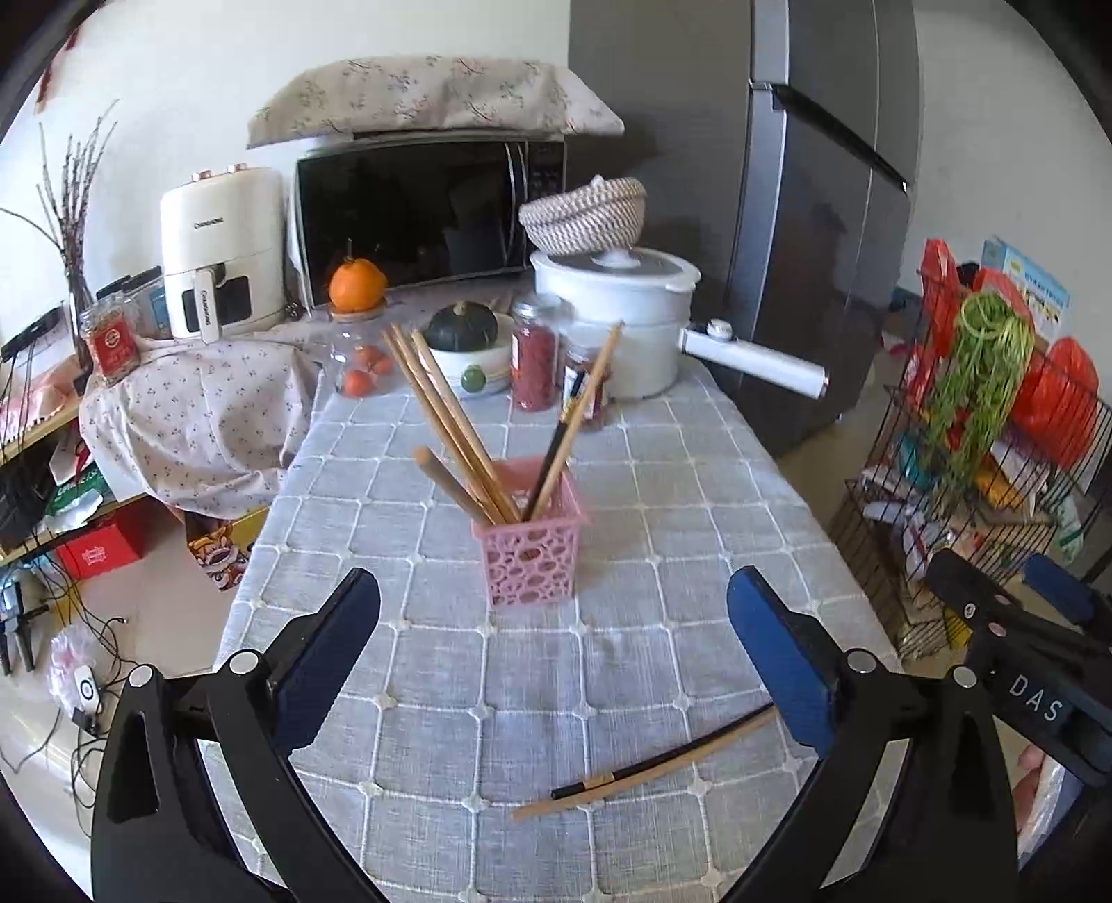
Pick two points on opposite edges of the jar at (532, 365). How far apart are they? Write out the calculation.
Real size ≈ 15.1 cm
Edge pixels: (531, 411), (535, 295)
Apparent size = √((535 − 531)² + (411 − 295)²) = 116 px
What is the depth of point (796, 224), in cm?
55.1
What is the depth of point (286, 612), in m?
0.304
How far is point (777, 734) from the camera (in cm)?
23.2
